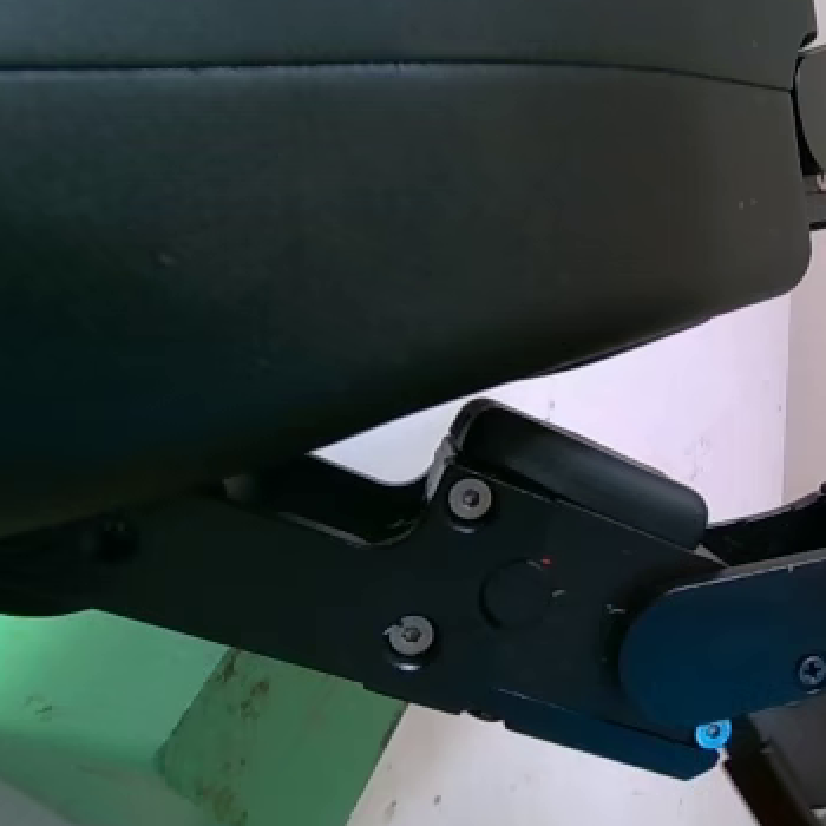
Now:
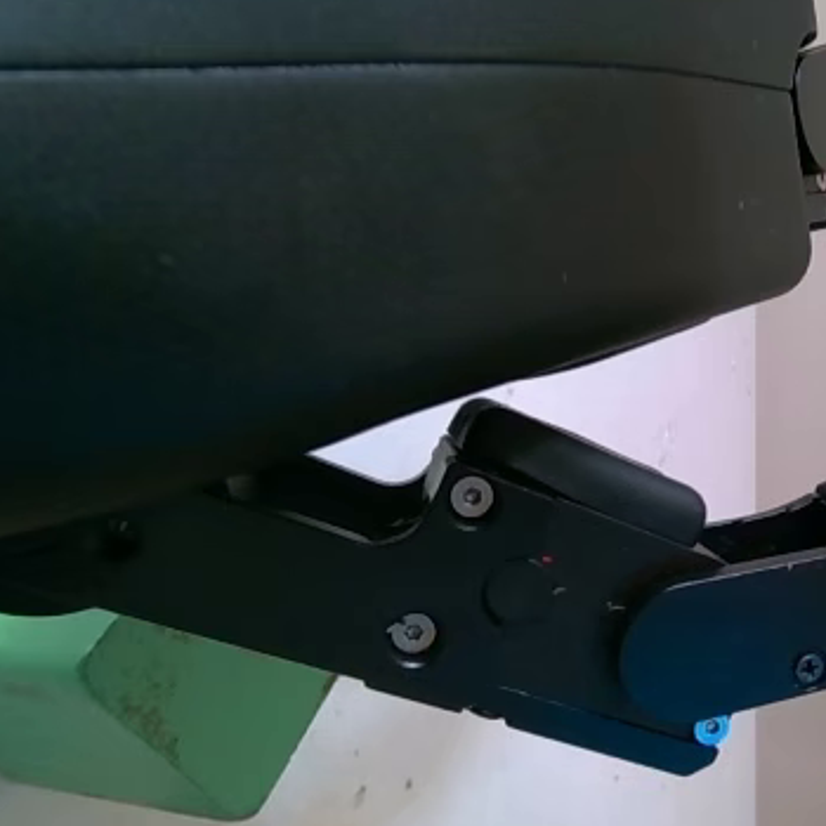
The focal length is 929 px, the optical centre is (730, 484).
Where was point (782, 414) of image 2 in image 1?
[808, 428]
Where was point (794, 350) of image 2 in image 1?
[823, 365]
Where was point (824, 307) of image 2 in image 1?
out of view
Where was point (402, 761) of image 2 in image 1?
[433, 776]
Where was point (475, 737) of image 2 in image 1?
[504, 753]
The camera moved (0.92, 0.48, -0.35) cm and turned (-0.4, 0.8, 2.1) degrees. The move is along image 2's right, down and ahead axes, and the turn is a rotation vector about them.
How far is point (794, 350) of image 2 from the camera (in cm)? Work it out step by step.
Match in image 1: (823, 365)
Lens distortion: small
With the camera's turn undone = (823, 365) rotated by (0.4, -0.8, -2.1) degrees = (805, 355)
Disparity in x = 805 - 794 = 11 px
Pixels from centre = 805 - 730 = 75 px
Depth = (focal length * move right - pixels from centre * move ahead) / disparity = (929 * 0.92 - 75 * (-0.35)) / 11 = (854.68 - (-26.25)) / 11 = 880.93 / 11 = 80.1 cm
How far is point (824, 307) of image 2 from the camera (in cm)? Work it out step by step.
Match in image 1: out of view, so can't triangulate
Estimated depth: about 78.2 cm
